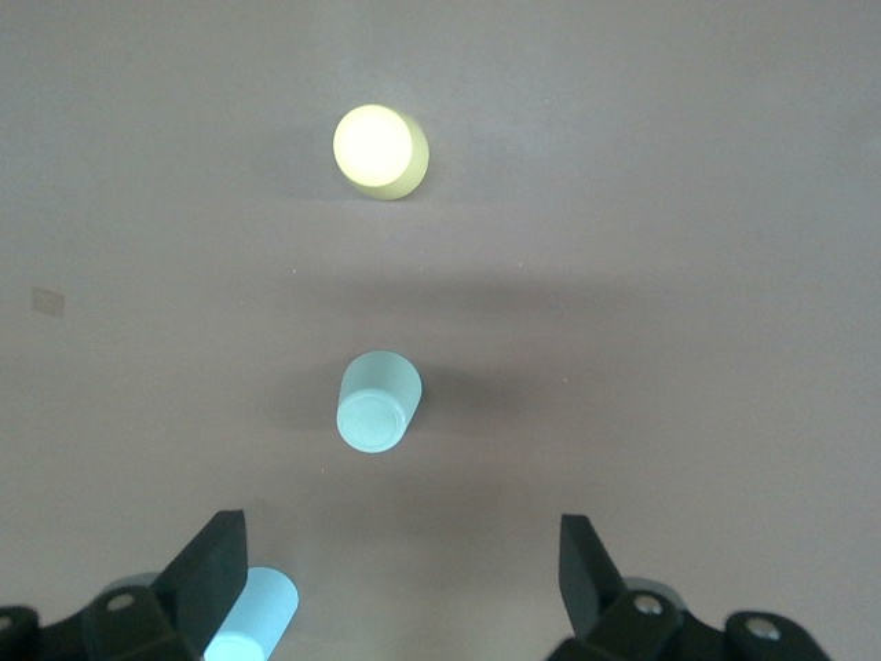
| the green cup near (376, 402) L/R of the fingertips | Left |
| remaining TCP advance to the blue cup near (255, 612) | 32.6 centimeters |
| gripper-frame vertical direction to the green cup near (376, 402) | Down |
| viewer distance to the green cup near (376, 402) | 42.6 centimeters |
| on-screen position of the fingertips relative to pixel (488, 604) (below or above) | Above |
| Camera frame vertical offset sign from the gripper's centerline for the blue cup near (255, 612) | Down |
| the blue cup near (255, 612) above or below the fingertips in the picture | Below |
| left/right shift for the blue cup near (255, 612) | Left 17.0 centimeters |
